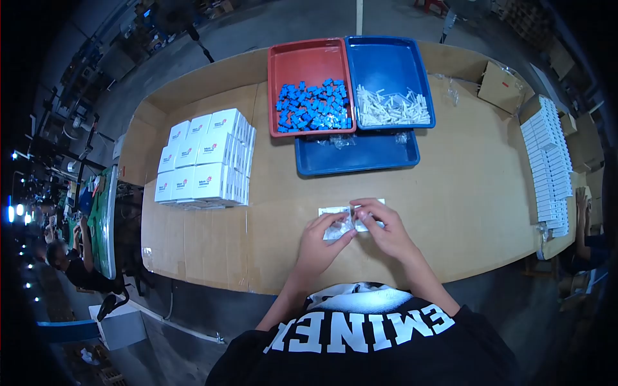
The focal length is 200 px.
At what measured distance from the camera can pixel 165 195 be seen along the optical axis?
17.56 inches

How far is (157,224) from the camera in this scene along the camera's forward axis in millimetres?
619

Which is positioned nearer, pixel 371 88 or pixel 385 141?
pixel 371 88

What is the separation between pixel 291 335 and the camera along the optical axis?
25.9cm

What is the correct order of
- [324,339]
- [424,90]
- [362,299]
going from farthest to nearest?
1. [424,90]
2. [362,299]
3. [324,339]

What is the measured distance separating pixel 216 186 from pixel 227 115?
216mm

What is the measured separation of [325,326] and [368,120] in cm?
50.0

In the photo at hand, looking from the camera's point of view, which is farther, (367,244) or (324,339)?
(367,244)

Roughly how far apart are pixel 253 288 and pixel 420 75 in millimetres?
829

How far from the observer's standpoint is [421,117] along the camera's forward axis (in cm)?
48.1

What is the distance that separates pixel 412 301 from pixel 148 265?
0.95 meters

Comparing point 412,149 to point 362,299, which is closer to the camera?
point 362,299

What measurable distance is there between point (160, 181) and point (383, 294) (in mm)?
641

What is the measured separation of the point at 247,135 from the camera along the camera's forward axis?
0.58m

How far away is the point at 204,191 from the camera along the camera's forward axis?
0.43 metres

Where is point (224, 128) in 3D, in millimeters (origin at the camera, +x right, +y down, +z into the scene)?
(-243, -189, 474)

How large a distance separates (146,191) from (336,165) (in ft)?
2.75

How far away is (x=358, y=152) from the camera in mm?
555

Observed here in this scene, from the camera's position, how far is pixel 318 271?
15.41 inches

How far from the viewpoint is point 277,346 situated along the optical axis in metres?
0.24

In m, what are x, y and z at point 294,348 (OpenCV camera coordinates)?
(-0.029, 0.221, 0.230)

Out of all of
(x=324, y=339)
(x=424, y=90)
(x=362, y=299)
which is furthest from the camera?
(x=424, y=90)

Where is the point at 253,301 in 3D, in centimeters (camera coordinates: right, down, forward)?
(-48.4, 81.7, 136.4)
